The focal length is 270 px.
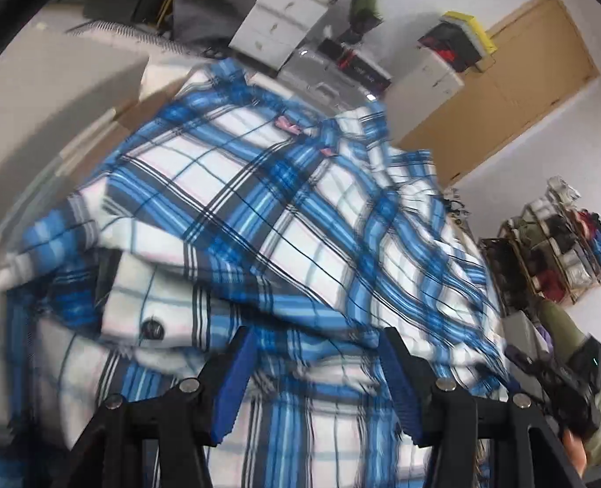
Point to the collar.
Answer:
(304, 127)

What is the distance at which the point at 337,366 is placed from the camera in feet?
0.514

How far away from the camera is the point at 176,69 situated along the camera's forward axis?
21.2 centimetres

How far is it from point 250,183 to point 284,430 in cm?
14.3

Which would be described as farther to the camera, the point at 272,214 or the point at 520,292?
the point at 520,292

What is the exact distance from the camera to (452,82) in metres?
1.092

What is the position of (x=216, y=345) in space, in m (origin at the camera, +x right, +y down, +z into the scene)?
(-0.041, 0.047, 0.118)

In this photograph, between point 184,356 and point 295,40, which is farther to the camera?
point 295,40

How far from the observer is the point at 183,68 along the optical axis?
0.219m

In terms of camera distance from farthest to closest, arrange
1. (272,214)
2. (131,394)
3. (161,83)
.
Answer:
(161,83), (272,214), (131,394)

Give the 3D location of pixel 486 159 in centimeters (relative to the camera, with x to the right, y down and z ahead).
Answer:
(155.6, -76.1, 182.9)

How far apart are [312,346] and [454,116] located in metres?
2.152

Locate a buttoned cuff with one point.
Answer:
(154, 318)

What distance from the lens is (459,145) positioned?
1808 mm

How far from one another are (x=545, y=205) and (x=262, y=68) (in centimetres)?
174.3

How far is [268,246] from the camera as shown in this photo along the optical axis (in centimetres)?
14.9

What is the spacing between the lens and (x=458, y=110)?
1.596 meters

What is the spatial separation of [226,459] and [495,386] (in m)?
0.325

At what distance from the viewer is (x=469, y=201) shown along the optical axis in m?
1.913
